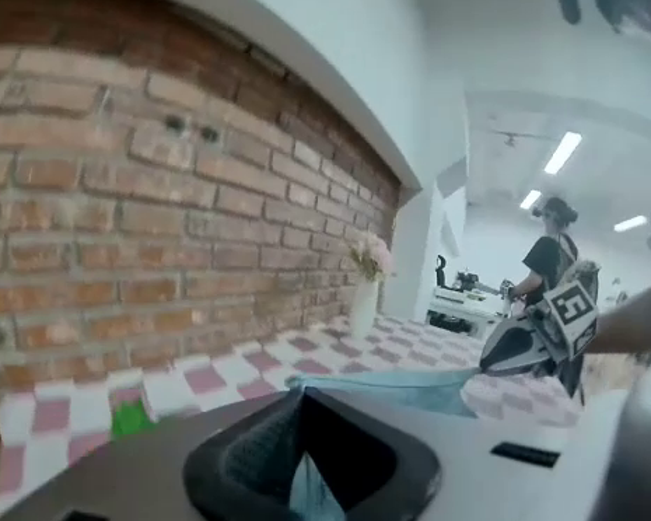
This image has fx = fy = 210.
* **3D dist the spot at pixel 396,116 to the spot at pixel 394,300:** 93 centimetres
* **the spot at pixel 423,299/the spot at pixel 361,335 closer to camera:** the spot at pixel 361,335
* **the spot at pixel 140,112/the spot at pixel 420,310 closer to camera:** the spot at pixel 140,112
* **the spot at pixel 394,300-the spot at pixel 396,116 closer to camera:** the spot at pixel 396,116
